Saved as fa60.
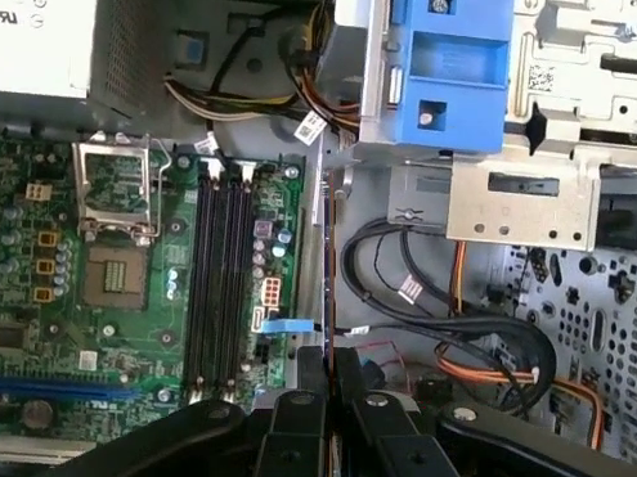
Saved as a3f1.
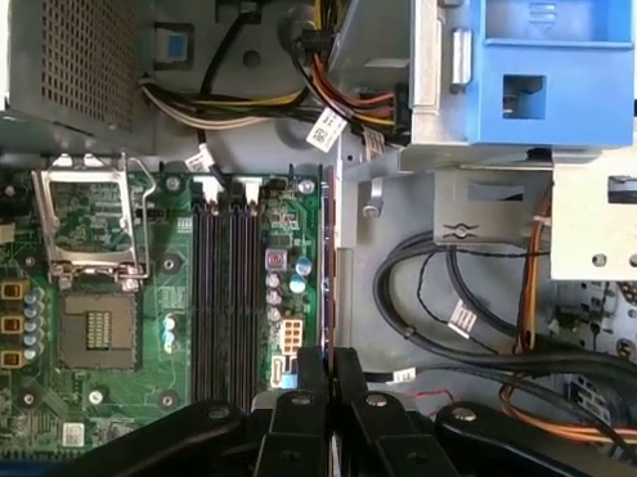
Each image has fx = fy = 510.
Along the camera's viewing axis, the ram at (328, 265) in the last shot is 26.7 centimeters out.
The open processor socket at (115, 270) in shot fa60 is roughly 4.0 centimeters across.
